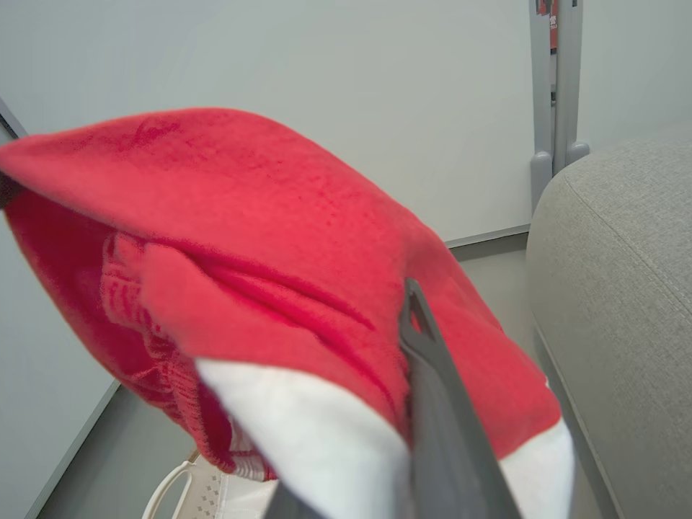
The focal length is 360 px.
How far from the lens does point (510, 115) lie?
61.3cm

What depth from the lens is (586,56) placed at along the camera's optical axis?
1.797 feet

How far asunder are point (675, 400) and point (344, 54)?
61.7 cm

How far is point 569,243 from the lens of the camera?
1.138ft

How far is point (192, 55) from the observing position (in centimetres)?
61.0

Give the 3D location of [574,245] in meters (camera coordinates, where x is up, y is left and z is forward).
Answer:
(0.014, -0.234, 0.341)

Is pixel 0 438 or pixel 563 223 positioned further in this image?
pixel 0 438

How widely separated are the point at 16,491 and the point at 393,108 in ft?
2.863

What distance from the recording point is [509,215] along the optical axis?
72.9 centimetres

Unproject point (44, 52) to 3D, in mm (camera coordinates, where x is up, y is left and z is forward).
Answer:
(354, 515, 624)

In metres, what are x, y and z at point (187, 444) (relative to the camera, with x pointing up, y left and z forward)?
(-0.344, 0.292, 0.681)

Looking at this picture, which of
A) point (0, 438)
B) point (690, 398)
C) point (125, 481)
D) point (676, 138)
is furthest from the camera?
point (125, 481)

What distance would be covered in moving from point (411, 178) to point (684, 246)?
1.652 ft

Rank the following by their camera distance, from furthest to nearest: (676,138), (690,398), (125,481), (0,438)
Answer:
(125,481) > (0,438) > (676,138) > (690,398)

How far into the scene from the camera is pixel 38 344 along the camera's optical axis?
0.648m

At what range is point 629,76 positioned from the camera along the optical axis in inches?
21.81

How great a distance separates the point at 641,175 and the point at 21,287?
910mm

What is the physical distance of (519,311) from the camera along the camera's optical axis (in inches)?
25.84

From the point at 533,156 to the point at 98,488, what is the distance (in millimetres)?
1022

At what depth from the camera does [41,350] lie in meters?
0.649

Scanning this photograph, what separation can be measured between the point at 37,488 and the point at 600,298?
855 millimetres

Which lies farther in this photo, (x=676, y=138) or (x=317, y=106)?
(x=317, y=106)
